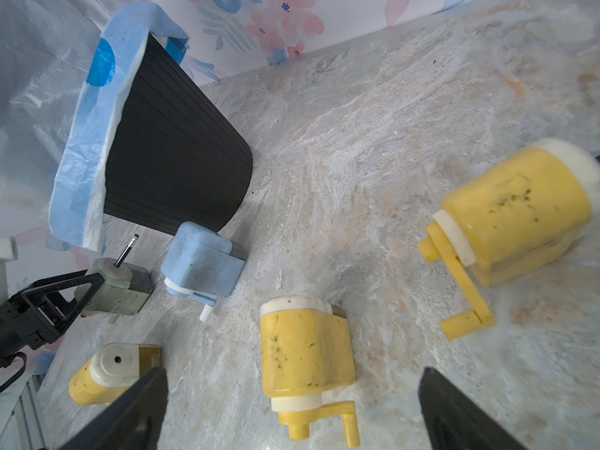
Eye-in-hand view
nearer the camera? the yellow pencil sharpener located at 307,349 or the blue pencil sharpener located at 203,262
The yellow pencil sharpener is closest.
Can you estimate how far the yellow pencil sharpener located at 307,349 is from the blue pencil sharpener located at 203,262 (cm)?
approx 16.4 cm
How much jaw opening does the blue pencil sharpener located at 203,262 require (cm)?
About 8.5 cm across.
